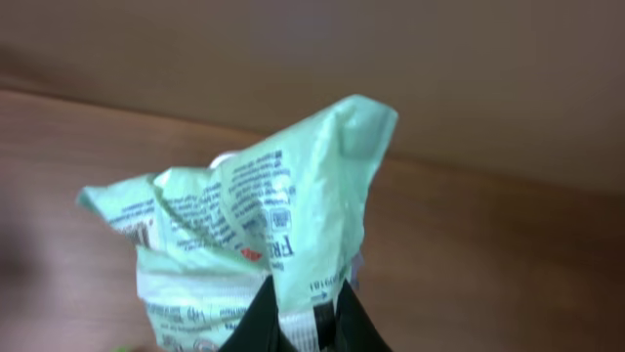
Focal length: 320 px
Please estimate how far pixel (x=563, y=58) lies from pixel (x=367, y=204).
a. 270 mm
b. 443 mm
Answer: a. 270 mm
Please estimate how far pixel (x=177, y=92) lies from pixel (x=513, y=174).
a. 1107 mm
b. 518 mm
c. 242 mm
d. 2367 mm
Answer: b. 518 mm
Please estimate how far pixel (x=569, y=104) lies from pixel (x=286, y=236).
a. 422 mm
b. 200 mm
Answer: a. 422 mm
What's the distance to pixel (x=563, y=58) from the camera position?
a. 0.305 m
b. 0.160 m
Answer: a. 0.305 m
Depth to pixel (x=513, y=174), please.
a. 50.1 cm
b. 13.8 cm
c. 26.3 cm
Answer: a. 50.1 cm
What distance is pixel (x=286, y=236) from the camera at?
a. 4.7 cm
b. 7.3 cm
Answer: b. 7.3 cm
